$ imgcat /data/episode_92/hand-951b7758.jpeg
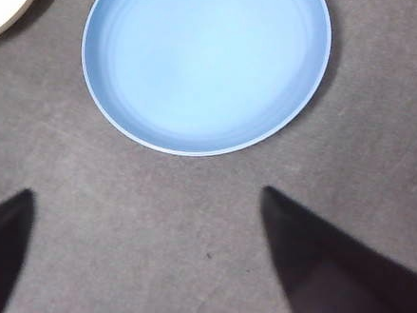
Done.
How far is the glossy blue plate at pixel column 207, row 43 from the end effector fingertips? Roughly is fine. around 263 mm
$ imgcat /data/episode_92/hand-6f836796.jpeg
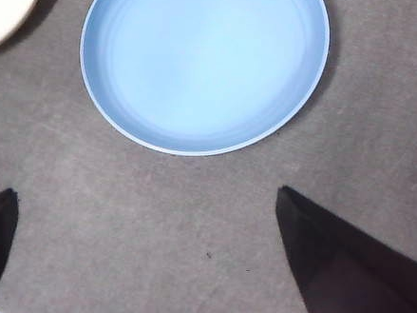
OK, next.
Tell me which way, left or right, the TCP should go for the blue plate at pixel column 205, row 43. right
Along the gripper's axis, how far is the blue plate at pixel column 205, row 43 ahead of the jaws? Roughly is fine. around 258 mm
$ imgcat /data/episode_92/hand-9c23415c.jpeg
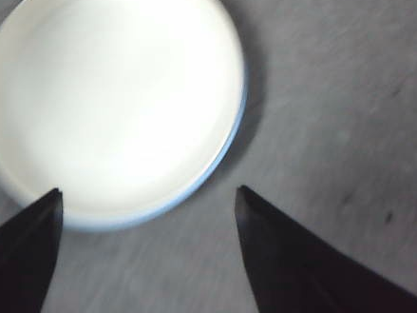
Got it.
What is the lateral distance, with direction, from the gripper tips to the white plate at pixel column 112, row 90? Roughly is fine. 28 mm to the left
